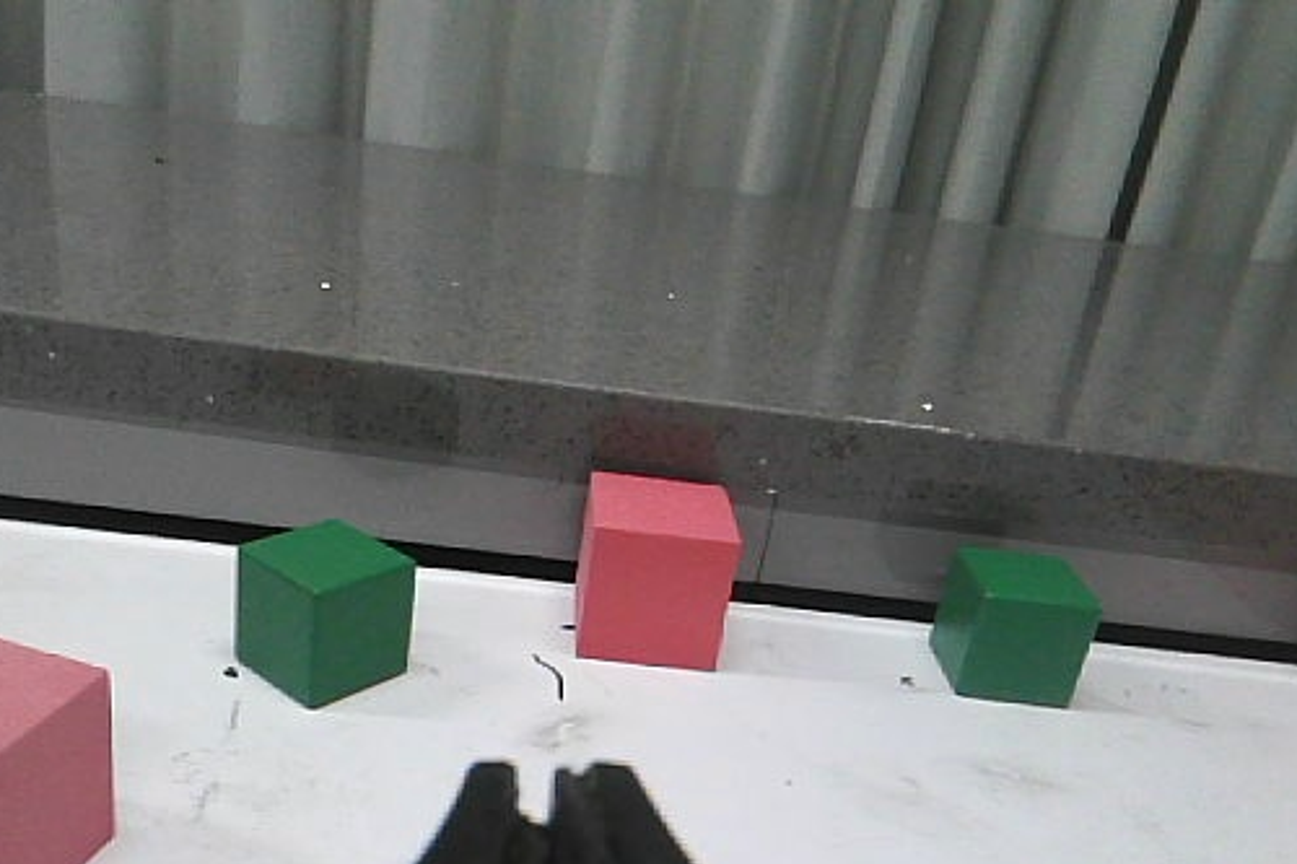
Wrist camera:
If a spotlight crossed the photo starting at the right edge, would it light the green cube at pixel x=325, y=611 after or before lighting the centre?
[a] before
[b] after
b
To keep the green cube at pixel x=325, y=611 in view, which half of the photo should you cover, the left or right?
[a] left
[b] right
b
